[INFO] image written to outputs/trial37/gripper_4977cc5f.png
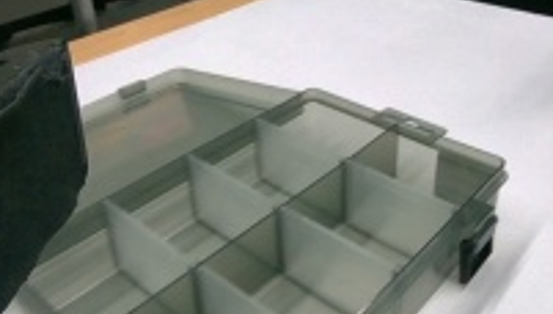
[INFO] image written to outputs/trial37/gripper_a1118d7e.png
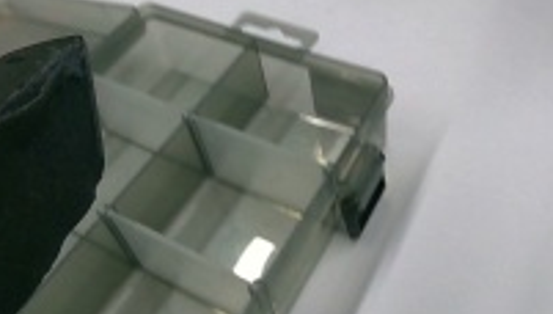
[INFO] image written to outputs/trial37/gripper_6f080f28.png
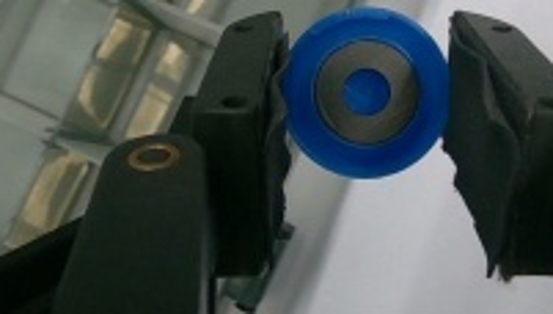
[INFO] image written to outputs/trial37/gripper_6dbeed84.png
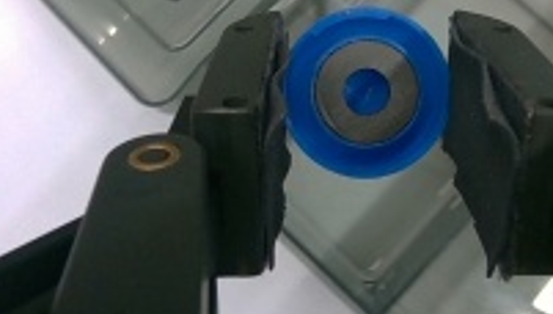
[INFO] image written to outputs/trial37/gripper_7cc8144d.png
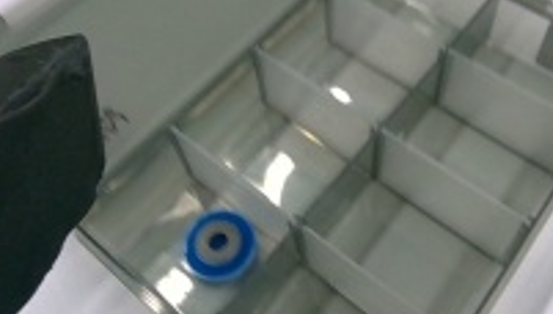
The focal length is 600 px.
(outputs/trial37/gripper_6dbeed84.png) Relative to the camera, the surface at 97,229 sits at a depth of 0.064 m.
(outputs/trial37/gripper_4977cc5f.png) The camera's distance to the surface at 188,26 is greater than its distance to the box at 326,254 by 0.315 m.
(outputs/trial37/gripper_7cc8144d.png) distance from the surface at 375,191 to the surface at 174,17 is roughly 0.140 m
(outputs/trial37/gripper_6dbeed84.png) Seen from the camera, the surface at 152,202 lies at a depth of 0.067 m.
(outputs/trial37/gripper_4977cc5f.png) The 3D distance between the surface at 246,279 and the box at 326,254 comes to 0.039 m.
